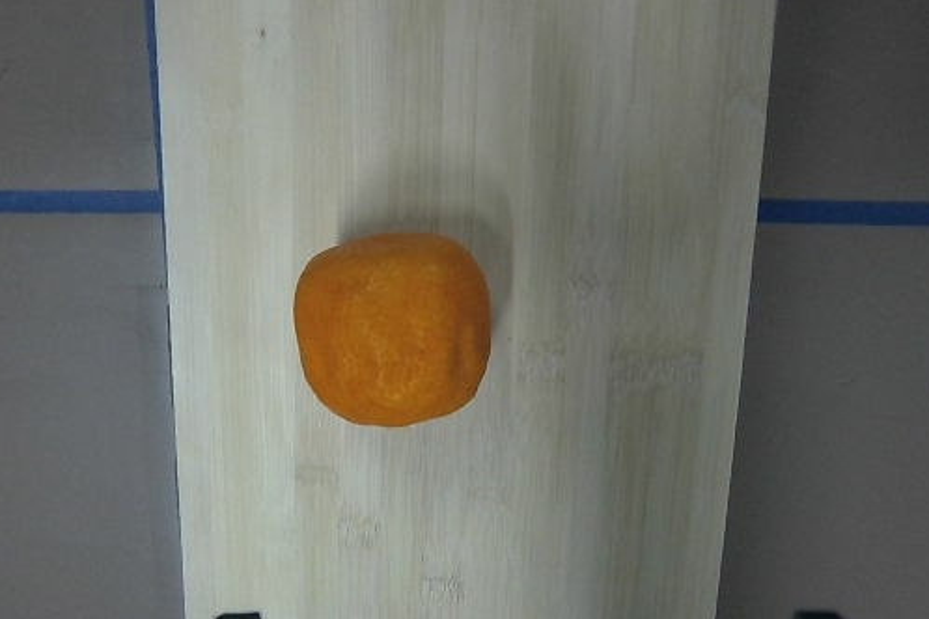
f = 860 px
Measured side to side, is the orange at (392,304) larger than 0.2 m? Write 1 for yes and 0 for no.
0
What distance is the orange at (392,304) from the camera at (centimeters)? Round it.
30 cm
